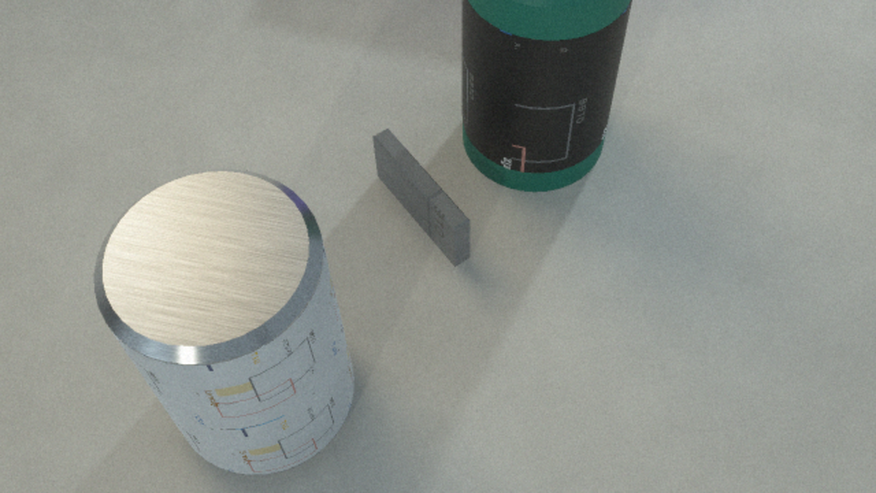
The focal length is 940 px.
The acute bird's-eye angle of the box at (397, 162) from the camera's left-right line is 55°.
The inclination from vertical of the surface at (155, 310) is 90°.
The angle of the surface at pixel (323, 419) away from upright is 0°.
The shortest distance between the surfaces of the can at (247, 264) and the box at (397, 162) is 6 centimetres.
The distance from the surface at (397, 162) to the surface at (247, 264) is 13 centimetres.
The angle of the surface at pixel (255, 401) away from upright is 0°.
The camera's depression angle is 58°.
